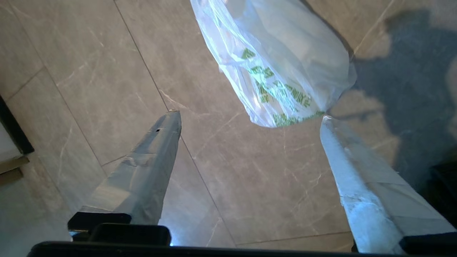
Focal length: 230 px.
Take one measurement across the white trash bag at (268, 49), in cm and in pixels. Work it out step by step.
Real span ≈ 19.4 cm
Edge pixels: (226, 75), (319, 19)
Span in the image = √((319 - 226)² + (75 - 19)²) = 109 px
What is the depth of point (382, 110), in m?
0.488
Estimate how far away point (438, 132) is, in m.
0.462
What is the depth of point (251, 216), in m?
0.706
